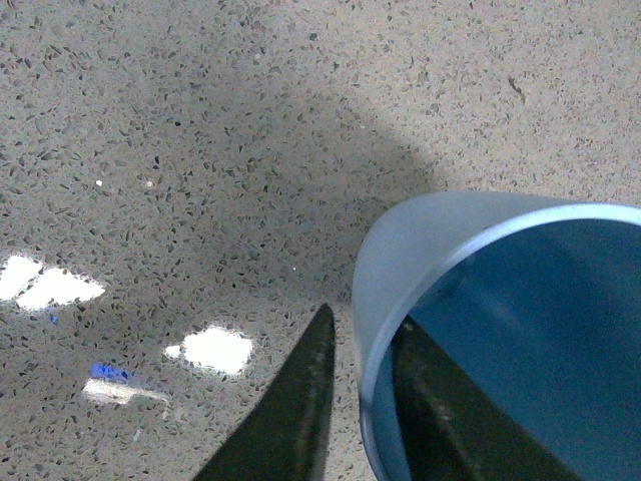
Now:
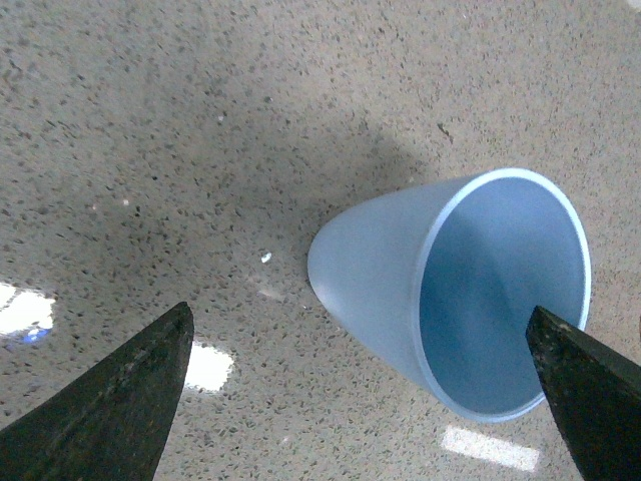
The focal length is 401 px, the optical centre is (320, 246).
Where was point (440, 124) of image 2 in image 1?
[511, 80]
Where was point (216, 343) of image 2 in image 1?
[244, 324]
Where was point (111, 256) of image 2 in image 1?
[124, 214]
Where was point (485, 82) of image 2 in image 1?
[566, 32]
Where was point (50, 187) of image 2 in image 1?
[53, 128]
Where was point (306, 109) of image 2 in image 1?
[358, 52]
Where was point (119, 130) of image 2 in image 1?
[137, 64]
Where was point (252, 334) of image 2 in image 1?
[286, 315]
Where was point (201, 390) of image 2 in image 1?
[225, 378]
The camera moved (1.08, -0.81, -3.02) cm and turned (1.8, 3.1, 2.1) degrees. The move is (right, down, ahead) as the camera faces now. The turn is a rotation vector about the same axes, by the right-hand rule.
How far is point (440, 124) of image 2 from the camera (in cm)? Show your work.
Match in image 1: (511, 80)
Lens distortion: small
With the camera's turn undone = (511, 80) rotated by (-1.8, -3.1, -2.1) degrees = (477, 92)
Disparity in x = 477 - 440 = 37 px
Pixels from centre = 477 - 320 = 157 px
Depth = (focal length × move right - pixels from centre × move ahead) / disparity = (401 × 1.08 - 157 × (-3.02)) / 37 = (433.08 - (-474.14)) / 37 = 907.22 / 37 = 24.5 cm
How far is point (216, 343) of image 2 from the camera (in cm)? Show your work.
Match in image 1: (244, 324)
Lens distortion: small
With the camera's turn undone = (244, 324) rotated by (-1.8, -3.1, -2.1) degrees = (224, 341)
Disparity in x = 224 - 216 = 8 px, too small to triangulate
Estimated depth ≈ 18.5 cm
